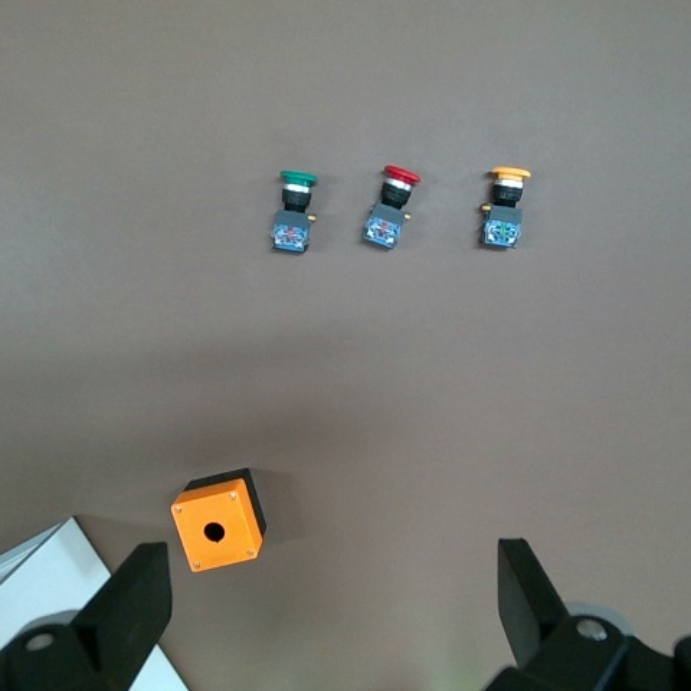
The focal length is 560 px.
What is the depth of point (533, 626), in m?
0.115
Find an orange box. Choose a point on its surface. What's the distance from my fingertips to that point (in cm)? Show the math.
Where the fingertips would meet: at (333, 550), depth ≈ 16.4 cm
Orange box: at (218, 514), depth ≈ 57.5 cm
Forward = object depth − fingertip depth = 57.5 − 16.4 = 41.1 cm
Right of the fingertips ≈ -14.7 cm
Down from the fingertips ≈ 11.3 cm
Distance = √(forward² + right² + down²) = √(41.1² + (-14.7)² + 11.3²) = 45.1 cm
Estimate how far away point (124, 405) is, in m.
0.615
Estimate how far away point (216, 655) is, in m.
0.668
